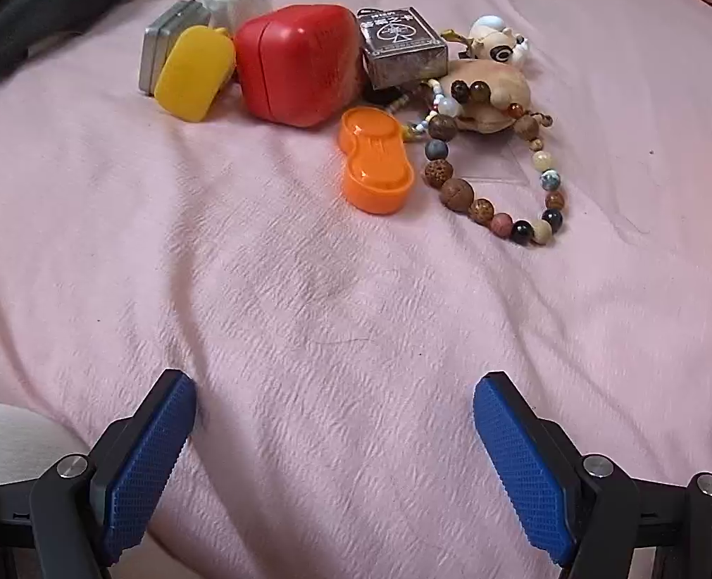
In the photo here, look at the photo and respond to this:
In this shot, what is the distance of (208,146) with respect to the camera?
0.588 feet

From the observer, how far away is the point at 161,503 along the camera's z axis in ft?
0.33

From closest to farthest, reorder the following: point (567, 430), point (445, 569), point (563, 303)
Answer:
point (445, 569) < point (567, 430) < point (563, 303)

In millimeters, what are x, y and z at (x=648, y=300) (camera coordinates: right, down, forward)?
(131, 7, 163)

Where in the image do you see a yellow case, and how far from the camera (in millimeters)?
(192, 71), 173 millimeters

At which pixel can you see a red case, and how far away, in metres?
[299,63], 0.167 metres

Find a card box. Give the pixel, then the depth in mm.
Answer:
[400, 46], 189 mm

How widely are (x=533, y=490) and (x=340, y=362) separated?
0.225 ft

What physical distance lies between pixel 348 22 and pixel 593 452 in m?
0.20

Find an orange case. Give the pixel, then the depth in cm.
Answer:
(375, 168), 16.6 cm

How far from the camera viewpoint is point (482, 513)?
108 millimetres

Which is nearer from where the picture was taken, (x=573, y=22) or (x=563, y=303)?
(x=563, y=303)

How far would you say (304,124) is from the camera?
18.9 centimetres

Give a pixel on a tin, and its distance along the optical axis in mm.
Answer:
(165, 39), 174 mm

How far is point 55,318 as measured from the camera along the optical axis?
0.12 meters

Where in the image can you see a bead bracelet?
[496, 186]

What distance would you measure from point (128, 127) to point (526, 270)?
0.19 m

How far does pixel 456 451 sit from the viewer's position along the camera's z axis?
11.7 centimetres

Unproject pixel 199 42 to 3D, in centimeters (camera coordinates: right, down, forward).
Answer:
(-7.1, -11.3, 16.6)

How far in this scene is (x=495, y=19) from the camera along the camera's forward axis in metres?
0.22

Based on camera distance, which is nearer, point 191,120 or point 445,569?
point 445,569

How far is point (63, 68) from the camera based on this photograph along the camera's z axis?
0.704ft

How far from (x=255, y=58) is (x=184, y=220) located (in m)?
0.08
